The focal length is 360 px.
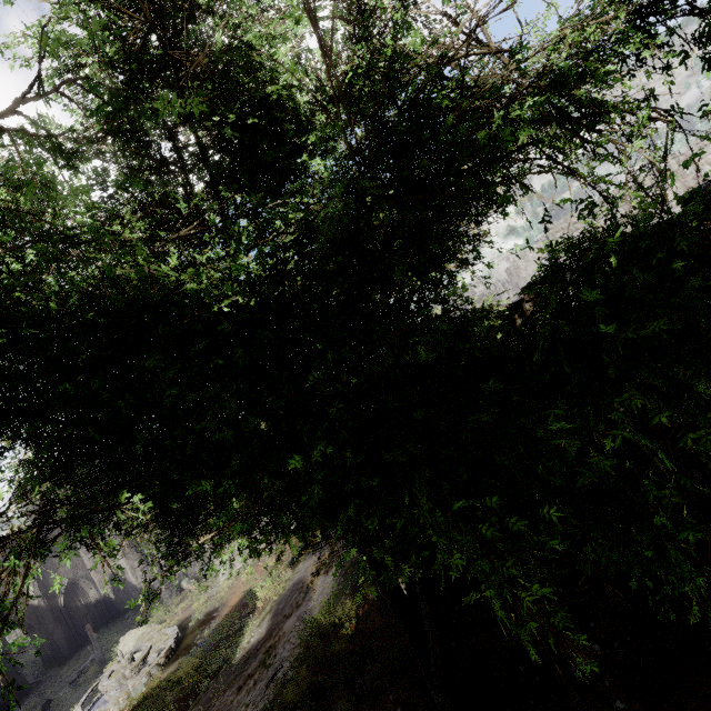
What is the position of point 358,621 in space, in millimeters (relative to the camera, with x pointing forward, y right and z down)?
(11148, 87, 8344)

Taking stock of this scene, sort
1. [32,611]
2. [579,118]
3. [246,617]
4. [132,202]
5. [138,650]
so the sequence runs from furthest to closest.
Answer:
1. [32,611]
2. [138,650]
3. [246,617]
4. [132,202]
5. [579,118]

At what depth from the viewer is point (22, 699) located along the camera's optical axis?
72.6 feet

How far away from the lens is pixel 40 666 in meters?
27.2

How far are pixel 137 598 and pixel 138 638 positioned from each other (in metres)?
11.2

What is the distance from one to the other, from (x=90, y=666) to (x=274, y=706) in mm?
18537

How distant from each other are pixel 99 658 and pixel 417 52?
27.6 meters

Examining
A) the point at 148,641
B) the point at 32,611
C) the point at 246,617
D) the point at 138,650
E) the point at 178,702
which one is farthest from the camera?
the point at 32,611

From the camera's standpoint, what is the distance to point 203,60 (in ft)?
12.3

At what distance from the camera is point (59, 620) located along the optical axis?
87.0 feet

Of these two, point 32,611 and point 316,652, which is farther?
point 32,611

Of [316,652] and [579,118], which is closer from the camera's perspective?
[579,118]

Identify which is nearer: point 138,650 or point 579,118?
point 579,118

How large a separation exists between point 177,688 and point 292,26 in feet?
61.3

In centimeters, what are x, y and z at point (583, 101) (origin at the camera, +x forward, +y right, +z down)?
(232, 149, -166)

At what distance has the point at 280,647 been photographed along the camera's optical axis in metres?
11.9

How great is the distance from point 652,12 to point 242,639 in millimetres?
18049

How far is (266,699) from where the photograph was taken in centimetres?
1005

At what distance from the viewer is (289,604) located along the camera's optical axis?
1388 cm

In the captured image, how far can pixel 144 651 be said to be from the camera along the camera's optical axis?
1548cm

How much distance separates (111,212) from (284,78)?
365cm

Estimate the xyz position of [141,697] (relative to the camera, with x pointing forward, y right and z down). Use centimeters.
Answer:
(1351, -813, 1298)

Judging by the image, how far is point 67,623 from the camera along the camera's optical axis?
26734 mm
